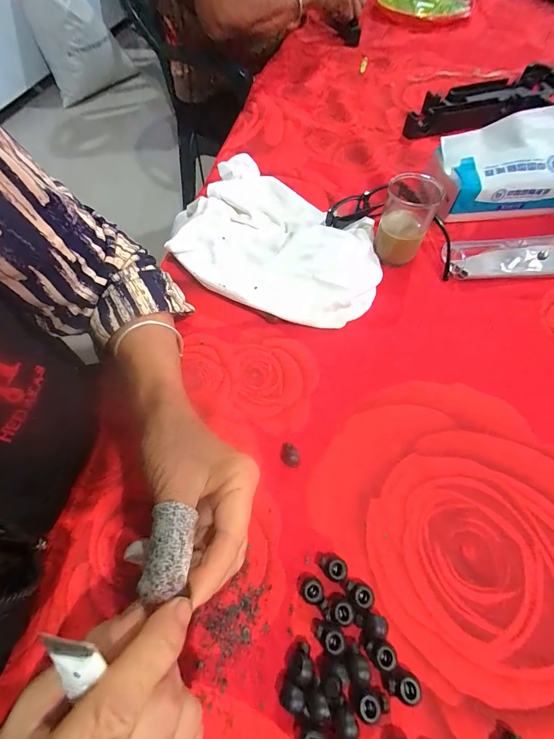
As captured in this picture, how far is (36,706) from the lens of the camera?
135 millimetres

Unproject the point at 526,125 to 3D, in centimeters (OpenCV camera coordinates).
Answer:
(27.4, -26.9, 36.3)

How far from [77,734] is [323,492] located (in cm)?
18.3

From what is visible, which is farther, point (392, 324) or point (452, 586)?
point (392, 324)

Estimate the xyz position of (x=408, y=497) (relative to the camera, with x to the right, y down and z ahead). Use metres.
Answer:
(0.102, 0.099, 0.255)

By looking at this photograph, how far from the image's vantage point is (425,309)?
0.345m

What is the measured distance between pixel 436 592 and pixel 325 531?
0.082 meters

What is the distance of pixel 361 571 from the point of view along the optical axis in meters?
0.232

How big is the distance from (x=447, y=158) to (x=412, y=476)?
1.203 feet

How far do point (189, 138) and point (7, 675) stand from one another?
1.060 metres

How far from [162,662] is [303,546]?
0.128 metres

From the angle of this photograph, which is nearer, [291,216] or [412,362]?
[412,362]

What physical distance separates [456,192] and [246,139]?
1.086 feet

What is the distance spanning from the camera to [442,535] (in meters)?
0.241

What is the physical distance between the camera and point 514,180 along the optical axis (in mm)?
369

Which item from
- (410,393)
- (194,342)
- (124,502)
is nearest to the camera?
(124,502)

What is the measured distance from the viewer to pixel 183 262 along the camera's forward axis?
357 millimetres

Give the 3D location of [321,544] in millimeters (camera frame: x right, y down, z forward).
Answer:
(32, 128, 243)

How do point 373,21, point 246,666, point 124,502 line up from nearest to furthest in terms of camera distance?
point 246,666, point 124,502, point 373,21

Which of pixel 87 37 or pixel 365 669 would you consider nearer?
pixel 365 669

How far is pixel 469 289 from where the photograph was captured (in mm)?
356

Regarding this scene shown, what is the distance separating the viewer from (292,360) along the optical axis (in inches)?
12.63

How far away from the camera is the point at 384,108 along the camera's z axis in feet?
1.845
